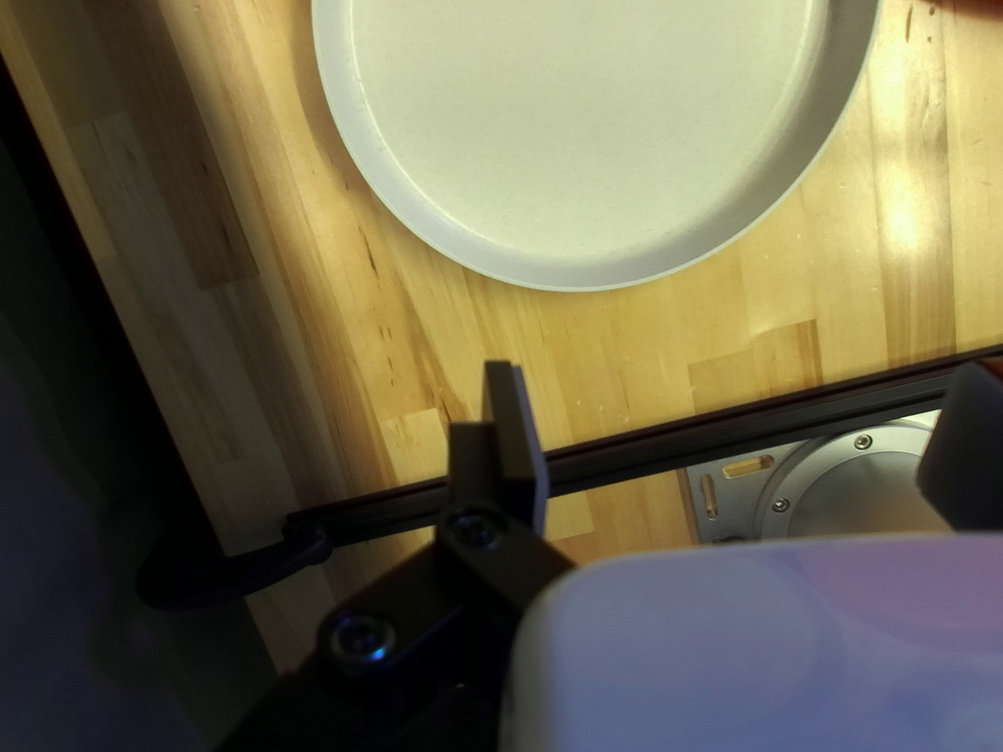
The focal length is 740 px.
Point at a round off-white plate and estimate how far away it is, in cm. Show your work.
Position in the image: (581, 134)
Edges: (346, 145), (823, 145)
Apparent size = 823 - 346 = 477 px
Real size: about 22.4 cm
Depth = focal length * real size / apparent size = 740 * 22.4 / 477 = 34.8 cm
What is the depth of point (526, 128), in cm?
36.1
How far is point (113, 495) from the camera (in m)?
0.518
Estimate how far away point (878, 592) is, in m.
0.073
